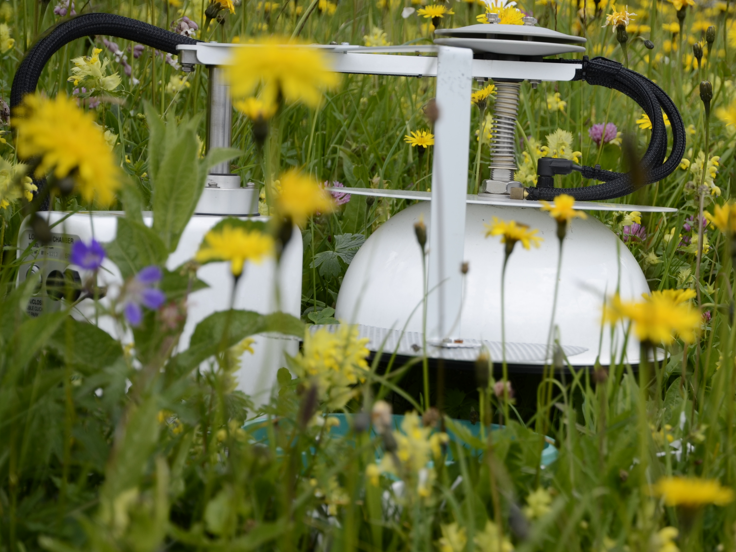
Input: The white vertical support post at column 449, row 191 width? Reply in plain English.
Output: Approximately 2.1 cm.
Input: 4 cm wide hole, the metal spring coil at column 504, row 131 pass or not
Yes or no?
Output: Yes
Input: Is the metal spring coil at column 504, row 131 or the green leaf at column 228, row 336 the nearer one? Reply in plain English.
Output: The green leaf is closest.
